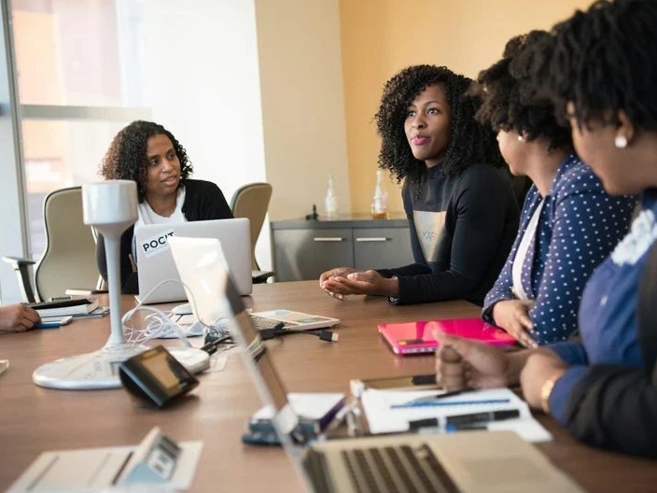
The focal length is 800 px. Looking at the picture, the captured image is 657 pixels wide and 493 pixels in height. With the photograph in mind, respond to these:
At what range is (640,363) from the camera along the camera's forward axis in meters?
1.17

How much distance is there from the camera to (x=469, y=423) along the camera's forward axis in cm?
117

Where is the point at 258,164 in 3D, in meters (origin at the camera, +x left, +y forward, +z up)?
(0.43, 4.95, 0.51)

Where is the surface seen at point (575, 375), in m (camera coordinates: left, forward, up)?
(-0.36, 1.15, -0.19)

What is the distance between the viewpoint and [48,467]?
1133 millimetres

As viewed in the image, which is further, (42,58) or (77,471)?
(42,58)

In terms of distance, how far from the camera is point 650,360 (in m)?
1.11

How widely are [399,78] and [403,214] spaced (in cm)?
207

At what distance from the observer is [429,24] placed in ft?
16.6

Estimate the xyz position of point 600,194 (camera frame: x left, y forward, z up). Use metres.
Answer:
(-0.55, 1.62, 0.11)

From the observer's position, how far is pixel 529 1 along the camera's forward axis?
4655mm

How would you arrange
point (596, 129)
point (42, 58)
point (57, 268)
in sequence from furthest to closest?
point (42, 58) > point (57, 268) > point (596, 129)

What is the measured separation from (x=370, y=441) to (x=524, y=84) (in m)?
0.98

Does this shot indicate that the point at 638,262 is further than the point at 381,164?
No

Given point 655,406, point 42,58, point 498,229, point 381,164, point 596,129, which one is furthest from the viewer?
point 42,58

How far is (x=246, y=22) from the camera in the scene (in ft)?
15.9

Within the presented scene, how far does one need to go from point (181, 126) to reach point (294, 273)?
1.28m

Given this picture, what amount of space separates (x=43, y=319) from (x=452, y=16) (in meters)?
3.41

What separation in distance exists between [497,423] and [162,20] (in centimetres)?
462

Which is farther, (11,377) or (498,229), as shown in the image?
(498,229)

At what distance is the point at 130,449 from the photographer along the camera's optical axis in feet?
3.88

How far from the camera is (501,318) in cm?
182

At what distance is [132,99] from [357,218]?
6.23 feet
